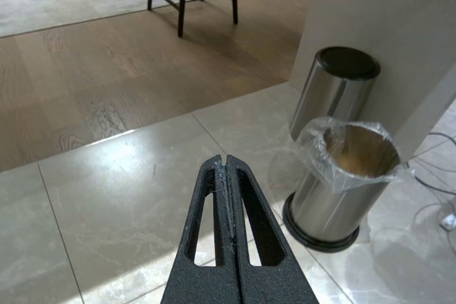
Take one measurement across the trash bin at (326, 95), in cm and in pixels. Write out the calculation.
Actual size ≈ 19.0 cm
Edge pixels: (304, 87), (361, 108)
Apparent size = √((361 - 304)² + (108 - 87)²) = 61 px
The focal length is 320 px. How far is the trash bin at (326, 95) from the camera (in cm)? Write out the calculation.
Depth = focal length × actual size / apparent size = 320 × 19.0 / 61 = 99.7 cm
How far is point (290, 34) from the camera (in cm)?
177.5
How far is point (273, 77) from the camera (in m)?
1.478
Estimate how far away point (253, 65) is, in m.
1.547
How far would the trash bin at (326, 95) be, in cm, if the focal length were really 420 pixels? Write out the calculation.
Depth = focal length × actual size / apparent size = 420 × 19.0 / 61 = 130.8 cm
